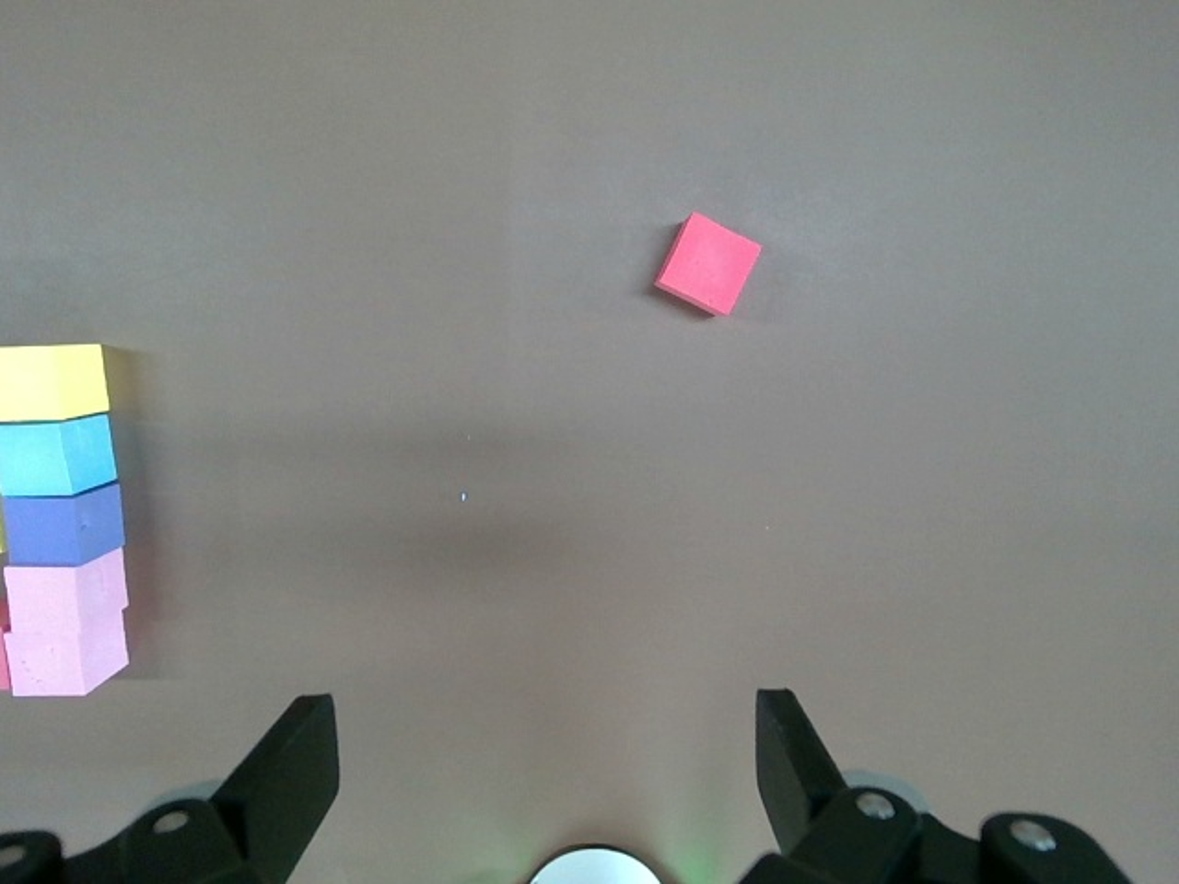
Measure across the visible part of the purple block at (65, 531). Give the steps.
Physical size ≈ 5.7 cm
Edge pixels: (61, 497), (70, 563)
Size in the image = √((70 - 61)² + (563 - 497)²) = 67 px
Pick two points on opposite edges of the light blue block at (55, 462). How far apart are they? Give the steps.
Physical size ≈ 6.0 cm
Edge pixels: (52, 423), (59, 494)
Size in the image = √((59 - 52)² + (494 - 423)²) = 71 px
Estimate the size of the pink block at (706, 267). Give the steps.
Physical size ≈ 6.0 cm
Edge pixels: (691, 301), (725, 229)
Size in the image = √((725 - 691)² + (301 - 229)²) = 80 px
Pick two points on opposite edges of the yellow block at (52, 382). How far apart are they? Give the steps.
Physical size ≈ 5.8 cm
Edge pixels: (52, 347), (54, 419)
Size in the image = √((54 - 52)² + (419 - 347)²) = 72 px
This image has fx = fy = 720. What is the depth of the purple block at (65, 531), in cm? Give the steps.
Distance = focal length × physical size / size in the image = 720 × 5.7 / 67 = 61.3 cm
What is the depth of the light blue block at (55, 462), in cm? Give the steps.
Distance = focal length × physical size / size in the image = 720 × 6.0 / 71 = 60.8 cm
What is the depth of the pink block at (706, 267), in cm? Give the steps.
Distance = focal length × physical size / size in the image = 720 × 6.0 / 80 = 54.0 cm
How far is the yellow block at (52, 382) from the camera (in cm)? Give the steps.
Distance = focal length × physical size / size in the image = 720 × 5.8 / 72 = 58.0 cm
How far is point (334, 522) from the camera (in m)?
0.652
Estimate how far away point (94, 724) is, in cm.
69.2
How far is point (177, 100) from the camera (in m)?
0.589
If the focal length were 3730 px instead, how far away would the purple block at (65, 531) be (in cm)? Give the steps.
Distance = focal length × physical size / size in the image = 3730 × 5.7 / 67 = 317.3 cm
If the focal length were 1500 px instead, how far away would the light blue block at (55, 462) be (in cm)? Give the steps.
Distance = focal length × physical size / size in the image = 1500 × 6.0 / 71 = 126.8 cm
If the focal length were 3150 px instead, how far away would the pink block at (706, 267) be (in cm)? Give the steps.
Distance = focal length × physical size / size in the image = 3150 × 6.0 / 80 = 236.2 cm
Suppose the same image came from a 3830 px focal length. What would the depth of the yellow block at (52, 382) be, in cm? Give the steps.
Distance = focal length × physical size / size in the image = 3830 × 5.8 / 72 = 308.5 cm
